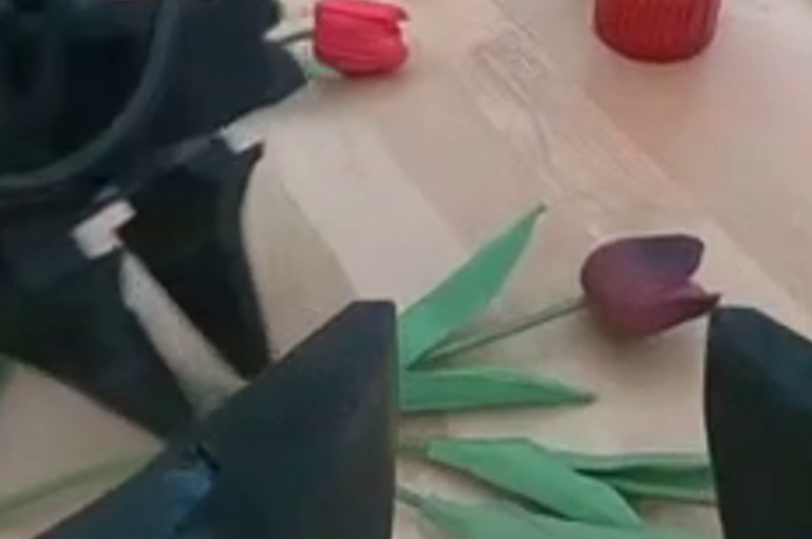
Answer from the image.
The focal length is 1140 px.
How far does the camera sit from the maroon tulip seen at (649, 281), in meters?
0.397 m
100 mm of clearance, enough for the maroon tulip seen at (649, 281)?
Yep
